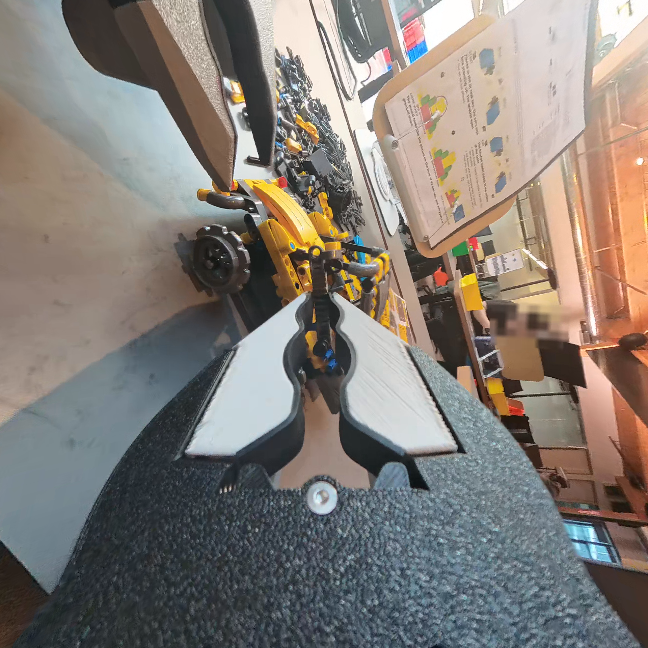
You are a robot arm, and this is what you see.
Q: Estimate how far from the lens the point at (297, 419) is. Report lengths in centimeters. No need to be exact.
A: Around 7cm.
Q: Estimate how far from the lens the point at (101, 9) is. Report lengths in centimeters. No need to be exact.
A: Around 10cm.
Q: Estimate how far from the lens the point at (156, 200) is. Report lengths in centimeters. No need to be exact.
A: Around 16cm.
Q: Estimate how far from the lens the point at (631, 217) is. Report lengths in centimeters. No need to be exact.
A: Around 478cm.
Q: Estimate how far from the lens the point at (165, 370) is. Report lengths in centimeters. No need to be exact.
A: Around 14cm.
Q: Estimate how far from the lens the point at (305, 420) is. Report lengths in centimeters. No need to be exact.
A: Around 23cm.
